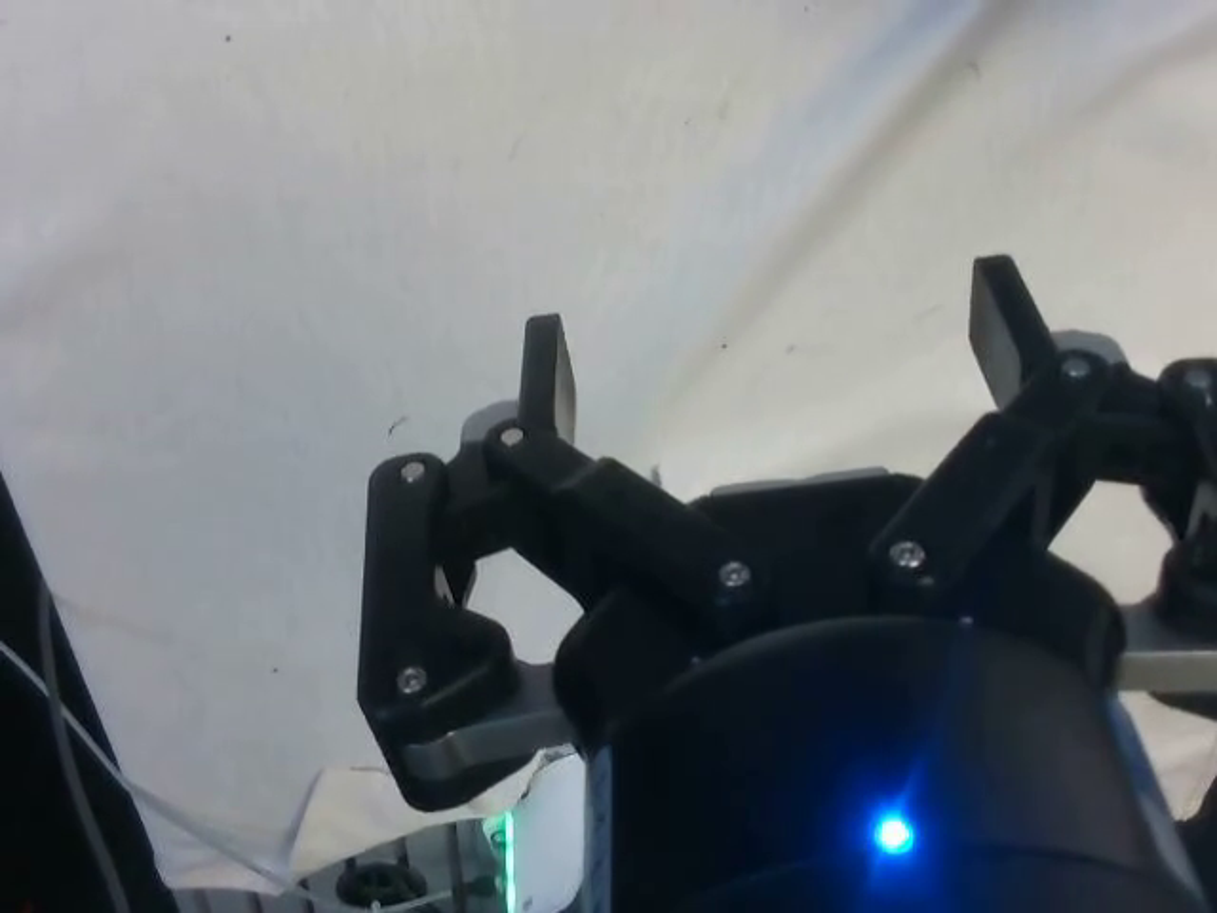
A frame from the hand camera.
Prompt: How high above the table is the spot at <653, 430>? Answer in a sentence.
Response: Relative to the table, the height of the spot at <653, 430> is 0 mm.

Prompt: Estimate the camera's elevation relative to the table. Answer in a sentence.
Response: The lens's height over the table is 539 mm.

